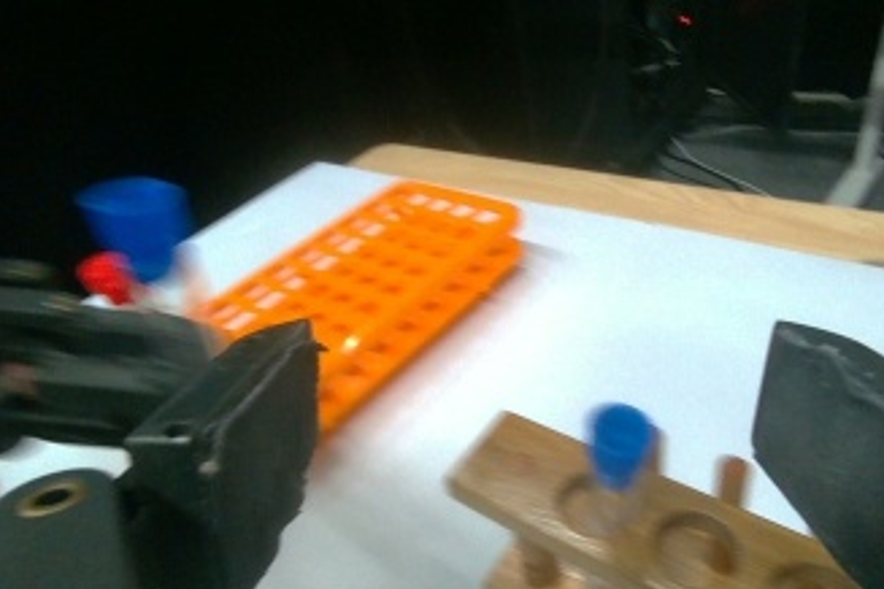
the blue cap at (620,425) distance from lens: 15 cm.
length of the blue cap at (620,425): 2 cm.
